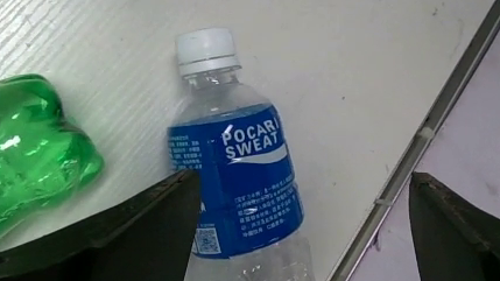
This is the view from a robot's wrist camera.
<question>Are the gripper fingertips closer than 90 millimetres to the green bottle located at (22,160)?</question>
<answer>No</answer>
